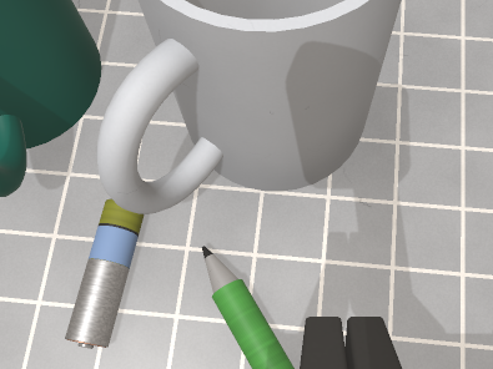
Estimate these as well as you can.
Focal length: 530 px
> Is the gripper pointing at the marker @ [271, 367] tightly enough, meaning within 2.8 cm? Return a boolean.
false
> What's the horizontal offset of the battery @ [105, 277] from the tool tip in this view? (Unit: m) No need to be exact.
left: 0.07 m
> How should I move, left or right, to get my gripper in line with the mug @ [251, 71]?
left
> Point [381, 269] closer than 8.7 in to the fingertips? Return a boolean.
true
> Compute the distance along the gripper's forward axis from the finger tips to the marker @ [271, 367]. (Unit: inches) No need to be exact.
roughly 2 in
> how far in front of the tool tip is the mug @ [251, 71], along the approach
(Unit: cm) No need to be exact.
roughly 6 cm
